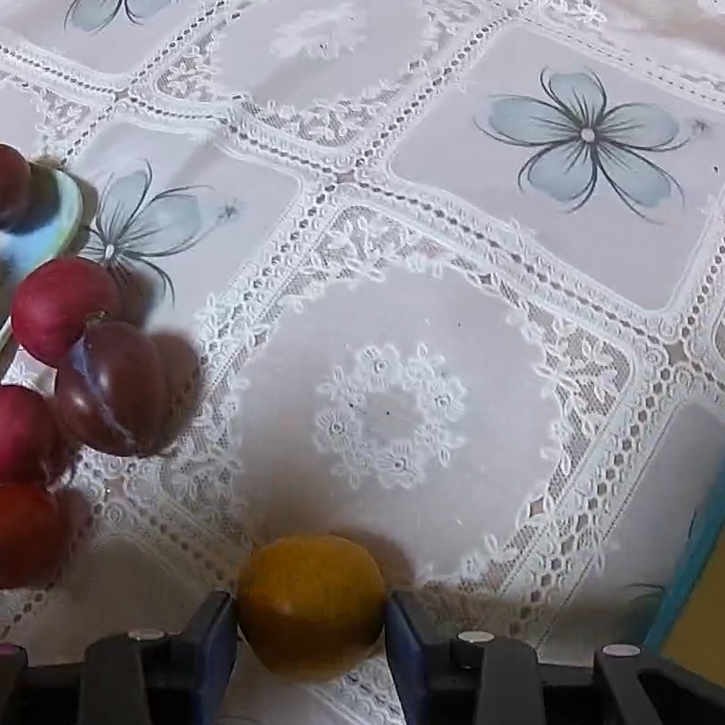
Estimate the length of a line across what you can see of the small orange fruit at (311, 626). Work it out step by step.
Actual span ~ 3.0 cm
Opposite edges: (311, 533), (311, 680)
Span in pixels = 680 - 533 = 147 px
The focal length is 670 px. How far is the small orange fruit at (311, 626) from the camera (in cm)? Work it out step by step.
Distance from the camera = focal length * actual span / span in pixels = 670 * 3.0 / 147 = 13.7 cm
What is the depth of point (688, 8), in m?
0.203
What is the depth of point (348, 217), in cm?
21.0
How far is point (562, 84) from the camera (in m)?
0.217
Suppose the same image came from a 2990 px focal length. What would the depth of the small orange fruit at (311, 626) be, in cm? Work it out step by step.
Distance from the camera = focal length * actual span / span in pixels = 2990 * 3.0 / 147 = 61.0 cm
